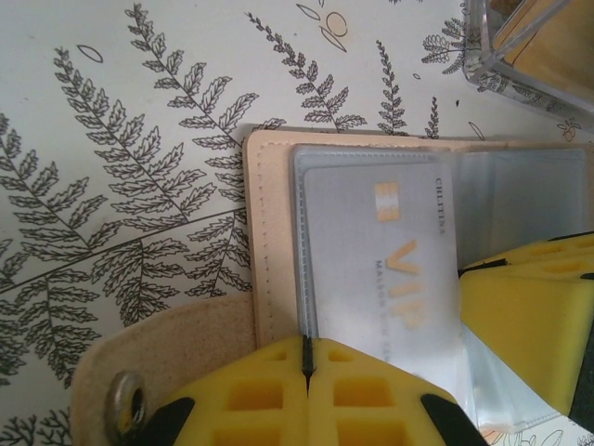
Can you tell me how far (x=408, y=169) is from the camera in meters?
0.11

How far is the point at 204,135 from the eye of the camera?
8.9 cm

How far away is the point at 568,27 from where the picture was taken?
12.2 centimetres

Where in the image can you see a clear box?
[520, 45]

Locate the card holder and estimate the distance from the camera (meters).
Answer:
[271,233], 0.093 meters

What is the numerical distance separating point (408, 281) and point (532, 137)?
96 mm

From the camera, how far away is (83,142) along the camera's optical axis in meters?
0.08

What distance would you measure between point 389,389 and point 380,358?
0.122 ft

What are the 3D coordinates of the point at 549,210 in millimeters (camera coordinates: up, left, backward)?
(5, -101, -144)

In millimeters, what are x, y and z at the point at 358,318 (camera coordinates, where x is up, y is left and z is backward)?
(-26, -16, -100)

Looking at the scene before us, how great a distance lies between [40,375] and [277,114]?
81mm

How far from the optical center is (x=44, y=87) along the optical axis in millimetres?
74

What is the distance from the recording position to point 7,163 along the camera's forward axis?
0.07m

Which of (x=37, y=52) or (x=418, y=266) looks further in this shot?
(x=418, y=266)

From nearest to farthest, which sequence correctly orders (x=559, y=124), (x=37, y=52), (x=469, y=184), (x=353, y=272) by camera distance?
(x=37, y=52)
(x=353, y=272)
(x=469, y=184)
(x=559, y=124)

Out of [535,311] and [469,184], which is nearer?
[535,311]

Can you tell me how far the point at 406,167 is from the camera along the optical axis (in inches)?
4.33

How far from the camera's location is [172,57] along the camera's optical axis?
8.6 centimetres

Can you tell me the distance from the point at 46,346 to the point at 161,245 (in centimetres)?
3.0
